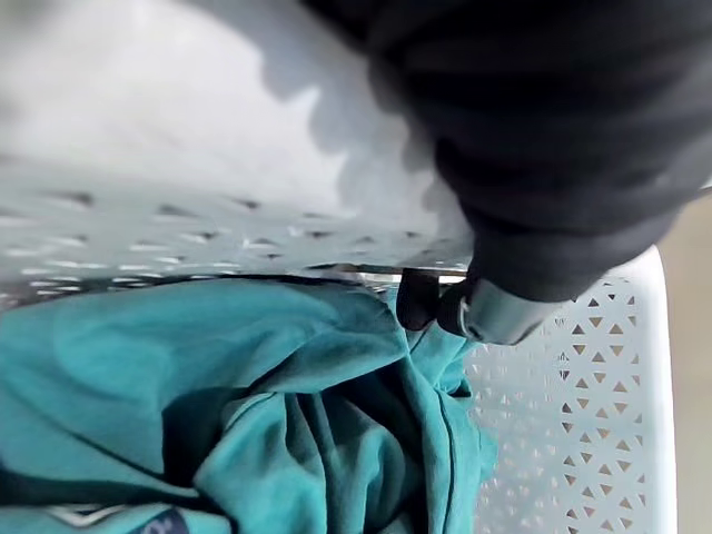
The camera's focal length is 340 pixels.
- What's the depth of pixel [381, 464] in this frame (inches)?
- 5.0 inches
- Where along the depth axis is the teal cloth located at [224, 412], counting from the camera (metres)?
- 0.108 metres
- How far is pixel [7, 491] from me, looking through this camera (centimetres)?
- 8.0 centimetres
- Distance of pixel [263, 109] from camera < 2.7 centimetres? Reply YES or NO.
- NO
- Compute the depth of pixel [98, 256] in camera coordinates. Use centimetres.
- 7.8 centimetres
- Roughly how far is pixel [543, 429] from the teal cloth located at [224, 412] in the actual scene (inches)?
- 6.8 inches
